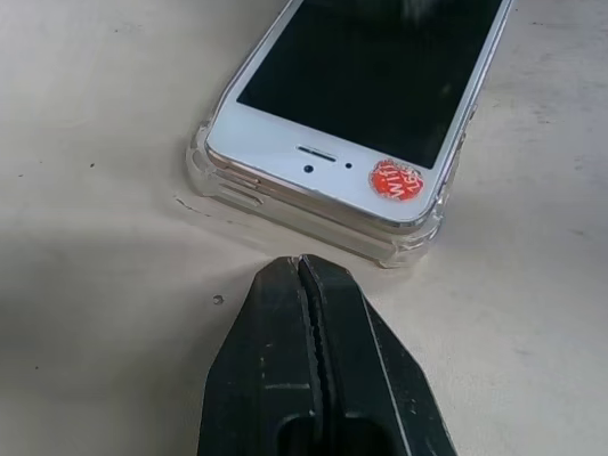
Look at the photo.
the red sticker at pixel x=397, y=181 aperture needed (mm):
12
the white smartphone at pixel x=347, y=110 ↔ the red sticker at pixel x=397, y=181 distance (mm):
23
